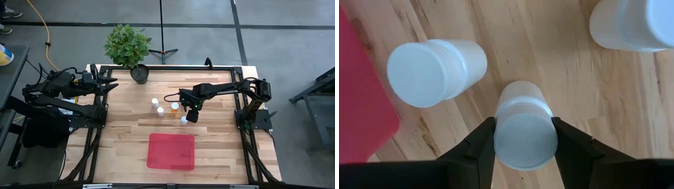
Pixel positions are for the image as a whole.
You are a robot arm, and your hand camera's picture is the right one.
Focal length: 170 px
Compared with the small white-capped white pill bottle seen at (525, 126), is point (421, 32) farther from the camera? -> yep
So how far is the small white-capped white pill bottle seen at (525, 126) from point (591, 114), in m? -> I'd say 0.093 metres.
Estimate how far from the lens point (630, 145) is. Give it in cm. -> Its depth is about 15.6 centimetres.
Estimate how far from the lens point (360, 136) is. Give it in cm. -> I'd estimate 14.2 centimetres.
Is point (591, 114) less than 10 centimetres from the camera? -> nope
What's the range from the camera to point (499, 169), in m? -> Approximately 0.186 metres.
